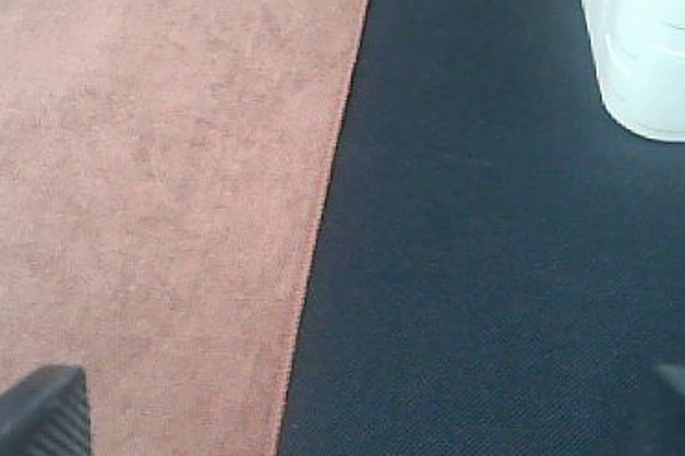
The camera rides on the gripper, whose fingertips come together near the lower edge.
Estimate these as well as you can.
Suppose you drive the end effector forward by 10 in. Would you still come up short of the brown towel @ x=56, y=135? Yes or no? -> Yes.
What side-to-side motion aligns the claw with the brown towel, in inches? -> Left 5.8 in.
